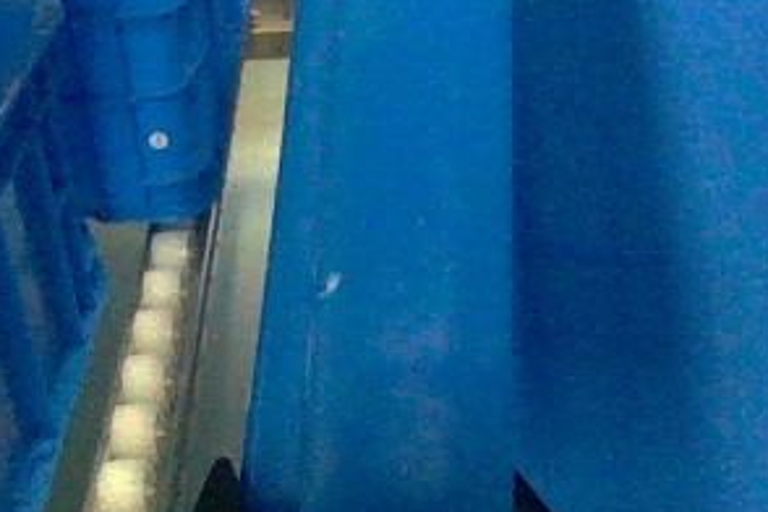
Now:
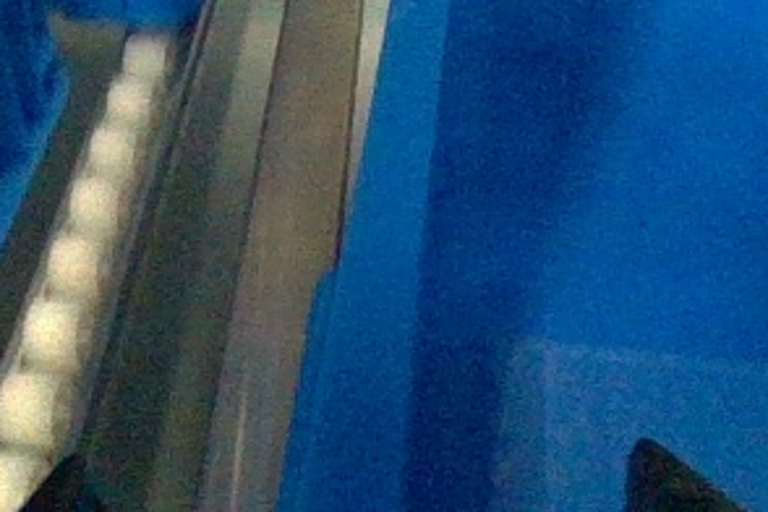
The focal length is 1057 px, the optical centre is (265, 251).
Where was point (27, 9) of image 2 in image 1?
[75, 216]
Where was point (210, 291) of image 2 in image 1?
hidden
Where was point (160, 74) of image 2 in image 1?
[186, 260]
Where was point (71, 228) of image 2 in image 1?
[126, 398]
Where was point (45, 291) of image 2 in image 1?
[110, 454]
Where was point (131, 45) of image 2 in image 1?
[157, 239]
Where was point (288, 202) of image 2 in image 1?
hidden
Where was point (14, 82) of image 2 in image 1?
[69, 276]
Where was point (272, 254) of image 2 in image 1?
hidden
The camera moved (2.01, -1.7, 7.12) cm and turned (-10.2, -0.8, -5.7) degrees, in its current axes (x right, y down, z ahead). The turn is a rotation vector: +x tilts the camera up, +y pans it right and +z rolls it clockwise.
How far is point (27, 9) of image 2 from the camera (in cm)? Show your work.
Same point in image 1: (75, 216)
Lens distortion: small
With the camera's turn undone = (75, 216) rotated by (10.2, 0.8, 5.7) degrees = (100, 6)
Parallax in x = 100 − 27 = 73 px
Pixels from centre = 100 − 265 = -165 px
Depth = (focal length × move right − pixels from centre × move ahead) ÷ parallax = (1057 × 2.01 − (-165) × 7.12) ÷ 73 = (2124.57 − (-1174.8)) ÷ 73 = 3299.37 ÷ 73 = 45.2 cm
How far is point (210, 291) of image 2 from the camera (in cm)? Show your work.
Same point in image 1: hidden, so can't triangulate
Estimated depth ≈ 44.6 cm
